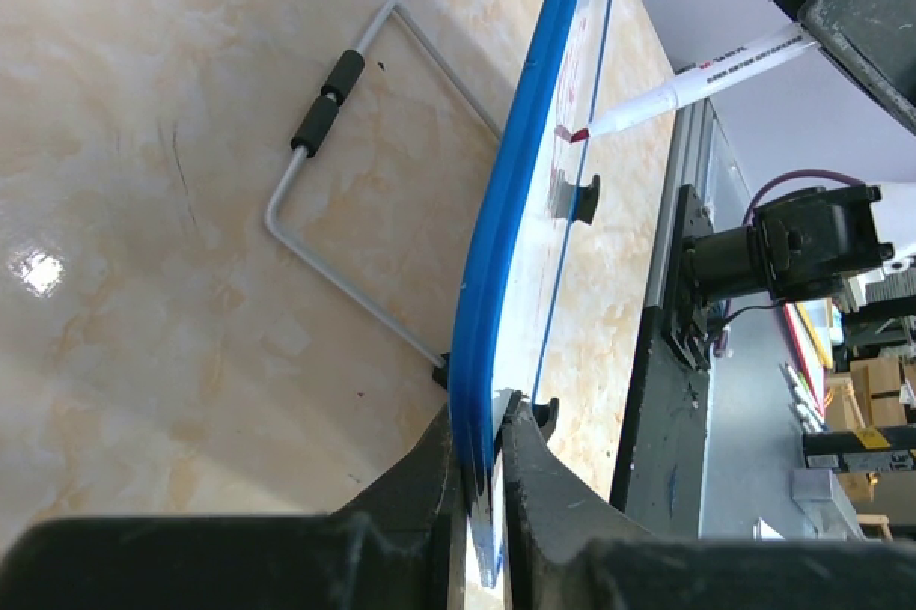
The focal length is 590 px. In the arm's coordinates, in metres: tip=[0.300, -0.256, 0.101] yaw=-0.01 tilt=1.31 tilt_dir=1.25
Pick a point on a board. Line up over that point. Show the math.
Board: pixel (537, 136)
Spot straight below the gripper: (289, 446)
Gap right in the image ~ -0.050 m (as if seen from straight overhead; perspective puts the point's pixel right of the landing spot)
Gap up in the image ~ 0.029 m
Image right, in the arm's axes = (cos(yaw), sin(yaw)) = (cos(-0.01), sin(-0.01)) = (1.000, -0.010)
Image up, in the arm's axes = (-sin(yaw), cos(yaw)) = (0.010, 1.000)
Move = gap right * image right + gap up * image up = -0.050 * (1.000, -0.010) + 0.029 * (0.010, 1.000) = (-0.050, 0.030) m
Target = tip + move = (0.300, -0.256) + (-0.050, 0.030) = (0.250, -0.226) m
Length of the move = sqrt((-0.050)**2 + 0.030**2) = 0.058 m
Lined up before moving (within 0.02 m)? 0.058 >= 0.02, so no
